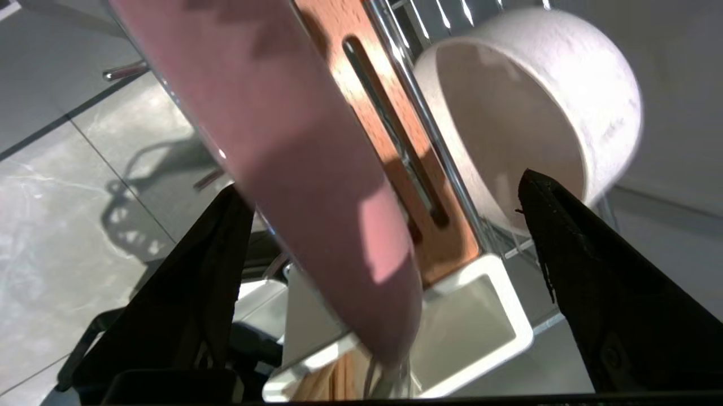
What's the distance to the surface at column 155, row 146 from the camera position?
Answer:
About 69.0 centimeters
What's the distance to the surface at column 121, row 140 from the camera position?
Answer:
About 68.3 centimeters
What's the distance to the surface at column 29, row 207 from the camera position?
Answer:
About 70.8 centimeters
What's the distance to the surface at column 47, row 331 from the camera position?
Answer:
About 78.6 centimeters
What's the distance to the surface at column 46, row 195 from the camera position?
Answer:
About 70.4 centimeters
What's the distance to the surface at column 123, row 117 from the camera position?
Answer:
About 67.2 centimeters
